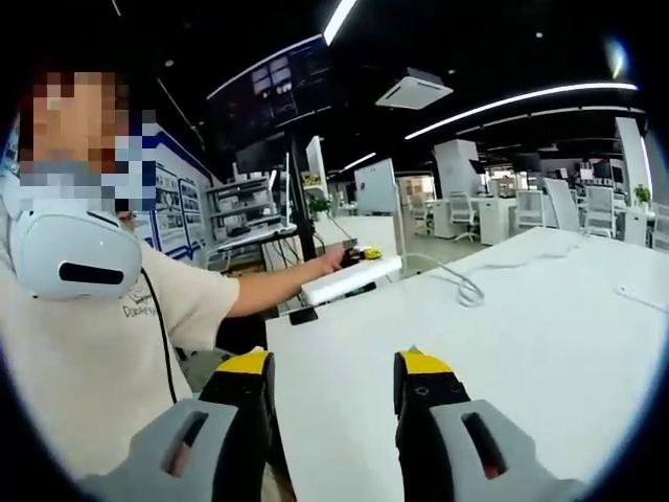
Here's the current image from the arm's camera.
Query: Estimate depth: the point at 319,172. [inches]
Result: The camera is 133.7 inches from the point at 319,172.
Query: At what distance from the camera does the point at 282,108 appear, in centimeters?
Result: Maybe 65.7 centimeters.
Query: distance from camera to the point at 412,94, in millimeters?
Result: Looks like 2485 millimeters.
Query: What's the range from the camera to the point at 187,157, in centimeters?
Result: The camera is 302.8 centimeters from the point at 187,157.
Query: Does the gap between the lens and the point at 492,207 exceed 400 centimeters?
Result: No.
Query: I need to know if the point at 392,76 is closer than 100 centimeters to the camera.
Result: No.
